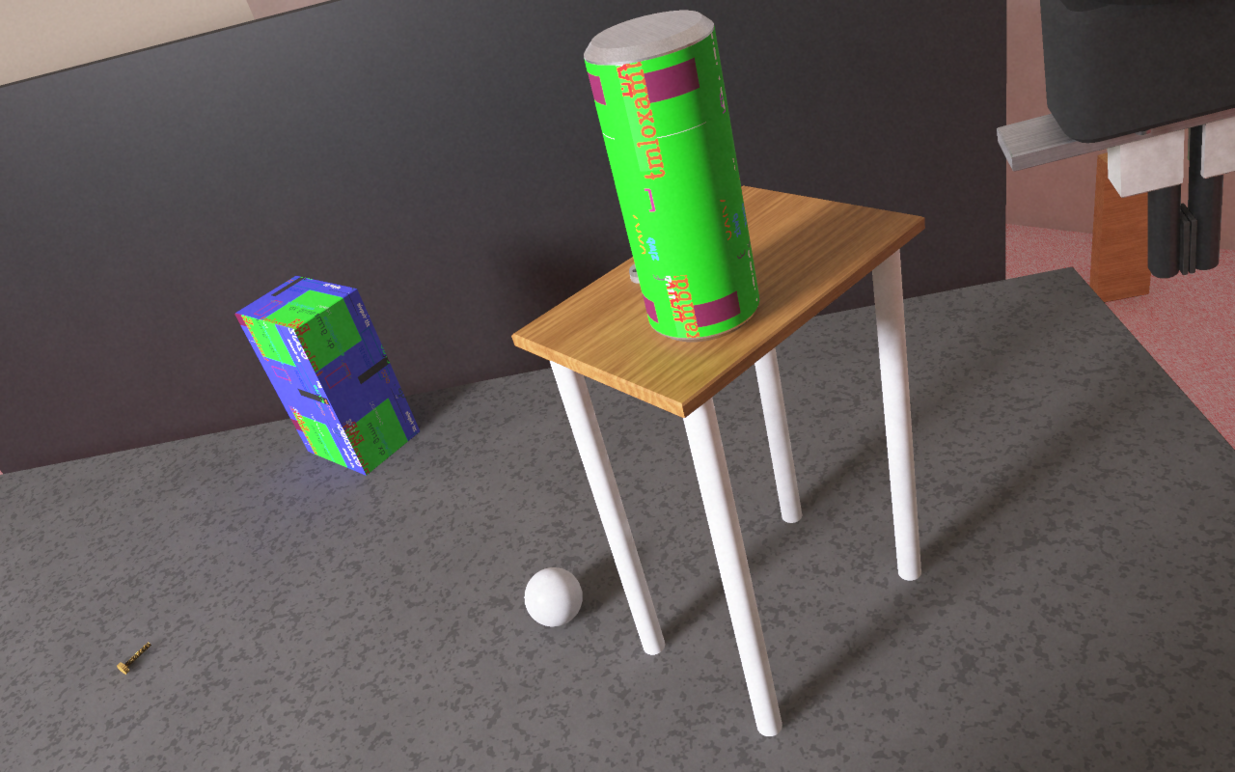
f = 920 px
**Question:** i need the depth for the bolt located at (125,666)
I need it in centimetres.
**Answer:** Its depth is about 69.5 cm.

**Question:** Next: the box located at (330,372) or the ball located at (553,596), which is closer to the camera?
**Answer:** The ball, I think.

**Question:** How far into the scene is the can located at (675,172), counting from the camera? I need it in centimetres.
**Answer:** I'd say 36.9 cm.

**Question:** What distance is the surface at (400,465) from the camera at? I need it in centimetres.
**Answer:** Roughly 84.2 cm from the viewpoint.

**Question:** Need the farther of the surface at (603,101) and the surface at (734,120) from the camera.
**Answer:** The surface at (734,120) is more distant.

